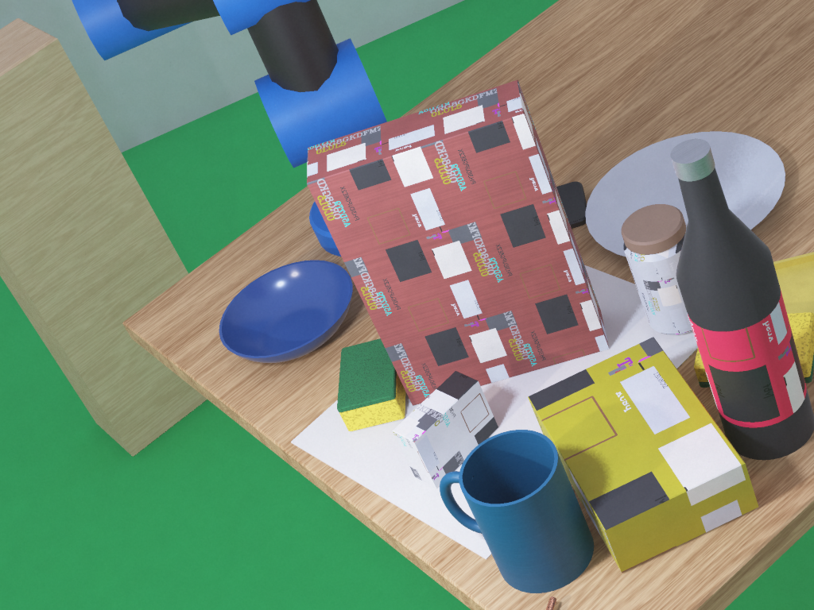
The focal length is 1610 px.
Q: Find the depth of the box at pixel x=445, y=428.
A) 2.60m B) 1.45m C) 4.66m
A: B
Q: Give the 3D distance separating the bottle at pixel x=738, y=318 and the box at pixel x=445, y=428.
A) 0.52m B) 0.31m
A: B
Q: What is the distance between the camera and the spot at pixel x=179, y=446?
A) 0.30m B) 0.66m C) 3.11m D) 1.43m
A: C
Q: Is distance camera to the bottle at pixel x=738, y=318 smaller than 1.9m?
A) Yes B) No
A: A
